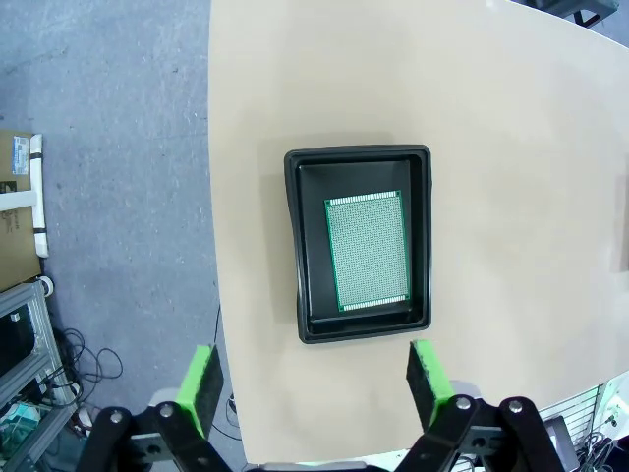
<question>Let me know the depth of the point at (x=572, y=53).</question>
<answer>about 13.7 inches</answer>
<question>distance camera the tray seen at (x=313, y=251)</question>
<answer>about 14.0 inches</answer>
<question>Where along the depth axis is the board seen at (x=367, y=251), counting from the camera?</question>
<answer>about 14.2 inches</answer>
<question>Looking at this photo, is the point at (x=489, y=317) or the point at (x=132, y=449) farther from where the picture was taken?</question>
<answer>the point at (x=489, y=317)</answer>
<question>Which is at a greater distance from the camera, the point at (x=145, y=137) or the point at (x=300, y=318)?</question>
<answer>the point at (x=145, y=137)</answer>
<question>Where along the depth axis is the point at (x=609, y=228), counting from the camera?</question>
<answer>about 15.8 inches</answer>
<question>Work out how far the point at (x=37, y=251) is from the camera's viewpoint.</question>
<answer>about 43.5 inches</answer>
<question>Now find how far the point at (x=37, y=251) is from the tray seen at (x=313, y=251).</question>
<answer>about 52.6 inches</answer>
